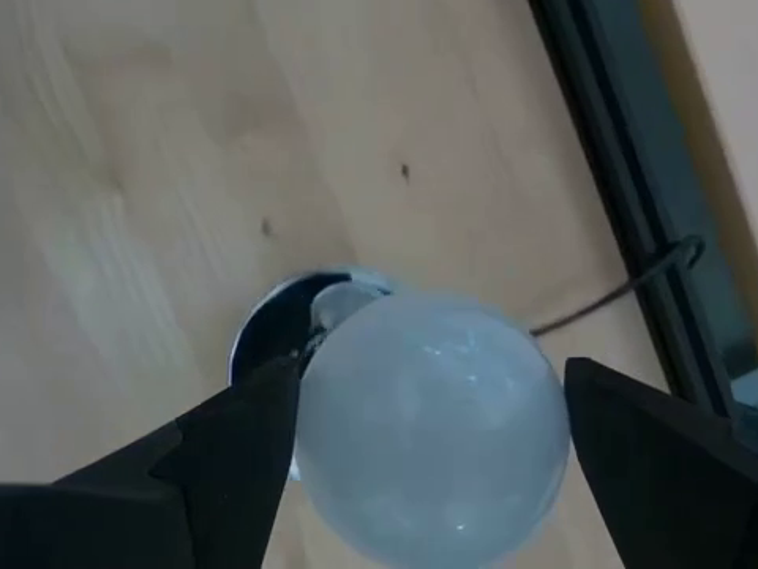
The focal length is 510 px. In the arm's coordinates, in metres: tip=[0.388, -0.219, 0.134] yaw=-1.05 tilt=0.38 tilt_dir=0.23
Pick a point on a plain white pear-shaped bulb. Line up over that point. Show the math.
Plain white pear-shaped bulb: at (435, 433)
Spot straight below the gripper: (430, 372)
Error right in the image ≈ -0.001 m
Error up in the image ≈ -0.010 m
Image right, in the arm's axes = (cos(yaw), sin(yaw)) = (cos(-1.05), sin(-1.05)) = (0.498, -0.867)
Image up, in the arm's axes = (-sin(yaw), cos(yaw)) = (0.867, 0.498)
Move = error right · image right + error up · image up = -0.001 · (0.498, -0.867) + (-0.010) · (0.867, 0.498) = (-0.009, -0.004) m
Target = tip + move = (0.388, -0.219) + (-0.009, -0.004) = (0.379, -0.223) m
Length of the move = √((-0.009)² + (-0.004)²) = 0.010 m
Lined up already (within 0.02 m)? 0.010 < 0.02, so yes
